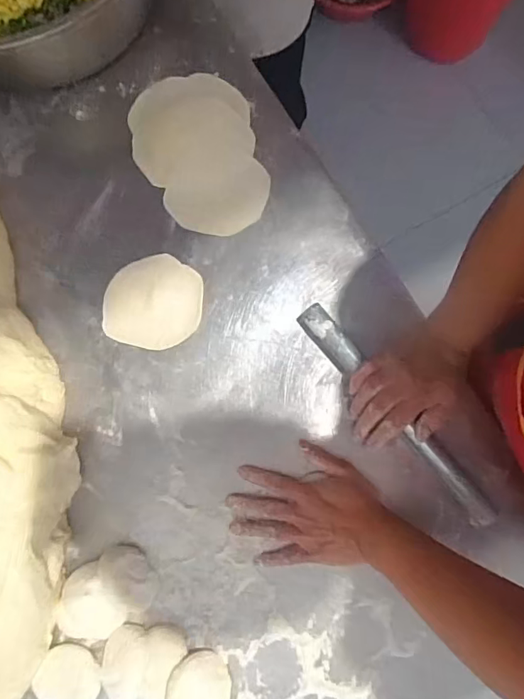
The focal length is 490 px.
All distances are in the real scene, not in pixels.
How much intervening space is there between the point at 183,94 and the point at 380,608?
2.087 feet

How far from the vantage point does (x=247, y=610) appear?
0.51 meters

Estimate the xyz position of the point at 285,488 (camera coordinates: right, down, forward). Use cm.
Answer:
(2.5, 14.7, 51.5)

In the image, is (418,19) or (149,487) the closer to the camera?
(149,487)

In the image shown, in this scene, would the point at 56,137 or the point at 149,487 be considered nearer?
the point at 149,487

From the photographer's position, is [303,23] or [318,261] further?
[303,23]

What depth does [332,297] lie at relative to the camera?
1.891 feet

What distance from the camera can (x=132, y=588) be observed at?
0.51m

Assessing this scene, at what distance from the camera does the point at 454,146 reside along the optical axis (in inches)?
68.33

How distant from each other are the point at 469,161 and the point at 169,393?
1639 millimetres

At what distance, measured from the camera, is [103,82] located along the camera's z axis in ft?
2.06

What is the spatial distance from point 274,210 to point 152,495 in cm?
36.2

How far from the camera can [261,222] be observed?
0.59 meters

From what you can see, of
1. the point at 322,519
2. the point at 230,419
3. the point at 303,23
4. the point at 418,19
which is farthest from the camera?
the point at 418,19

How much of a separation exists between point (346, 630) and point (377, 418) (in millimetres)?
223

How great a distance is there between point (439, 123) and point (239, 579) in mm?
1702

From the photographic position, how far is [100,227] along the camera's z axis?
0.59 meters

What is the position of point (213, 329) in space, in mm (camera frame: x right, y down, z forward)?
(-56, -24, 570)

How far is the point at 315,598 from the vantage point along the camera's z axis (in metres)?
0.51

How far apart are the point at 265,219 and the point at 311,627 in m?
0.46

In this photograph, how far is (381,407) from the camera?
0.51 m

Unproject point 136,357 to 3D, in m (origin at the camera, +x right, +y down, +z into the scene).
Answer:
(-0.146, 0.009, 0.564)

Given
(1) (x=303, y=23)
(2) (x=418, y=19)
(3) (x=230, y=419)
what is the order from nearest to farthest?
(3) (x=230, y=419)
(1) (x=303, y=23)
(2) (x=418, y=19)
